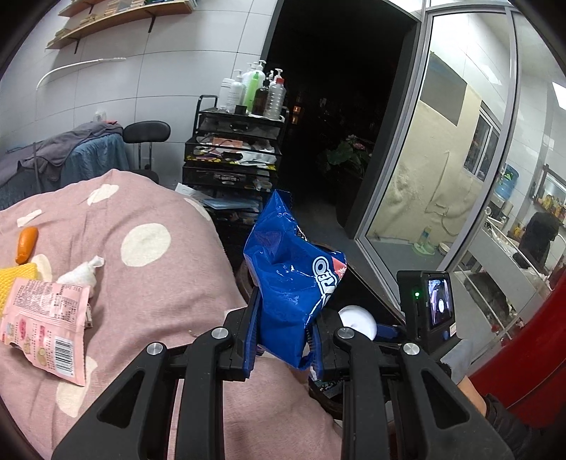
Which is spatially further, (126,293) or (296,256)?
(126,293)

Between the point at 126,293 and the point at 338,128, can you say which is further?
the point at 338,128

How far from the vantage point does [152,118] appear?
998 millimetres

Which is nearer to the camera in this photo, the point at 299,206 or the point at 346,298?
the point at 346,298

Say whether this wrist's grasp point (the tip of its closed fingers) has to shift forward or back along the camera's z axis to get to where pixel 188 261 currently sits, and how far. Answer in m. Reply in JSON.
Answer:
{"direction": "forward", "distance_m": 0.093}

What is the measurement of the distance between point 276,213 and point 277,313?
0.162ft

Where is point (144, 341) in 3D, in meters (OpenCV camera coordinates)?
(-0.108, 0.080, 0.129)

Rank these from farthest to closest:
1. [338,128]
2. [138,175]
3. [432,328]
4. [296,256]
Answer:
[338,128] → [138,175] → [432,328] → [296,256]

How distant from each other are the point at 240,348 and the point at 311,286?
42 mm

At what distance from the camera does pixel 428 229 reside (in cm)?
185.1

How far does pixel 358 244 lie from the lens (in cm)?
173.6

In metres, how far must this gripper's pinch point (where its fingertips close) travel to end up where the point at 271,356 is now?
0.075

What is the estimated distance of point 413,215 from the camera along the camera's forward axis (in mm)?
1709

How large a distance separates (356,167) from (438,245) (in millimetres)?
1294

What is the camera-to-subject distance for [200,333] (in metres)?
0.149

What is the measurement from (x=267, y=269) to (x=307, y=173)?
313.1 cm

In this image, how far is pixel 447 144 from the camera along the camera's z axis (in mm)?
1330

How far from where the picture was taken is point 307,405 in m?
0.149

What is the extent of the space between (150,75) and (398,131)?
1.675 metres

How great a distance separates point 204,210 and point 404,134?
1.469 m

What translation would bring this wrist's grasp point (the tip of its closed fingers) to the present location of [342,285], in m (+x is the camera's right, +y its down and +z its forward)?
(0.114, 0.057, 0.271)

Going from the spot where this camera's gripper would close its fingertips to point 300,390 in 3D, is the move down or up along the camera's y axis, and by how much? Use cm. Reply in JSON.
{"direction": "down", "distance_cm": 10.2}

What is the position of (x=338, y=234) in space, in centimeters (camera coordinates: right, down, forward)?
(47.0, -2.3, 183.4)

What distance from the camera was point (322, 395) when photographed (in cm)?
18.7

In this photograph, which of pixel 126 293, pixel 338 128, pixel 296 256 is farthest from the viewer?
pixel 338 128

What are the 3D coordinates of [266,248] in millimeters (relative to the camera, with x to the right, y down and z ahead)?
(-9, 6, 109)

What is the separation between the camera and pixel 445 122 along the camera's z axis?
3.976 feet
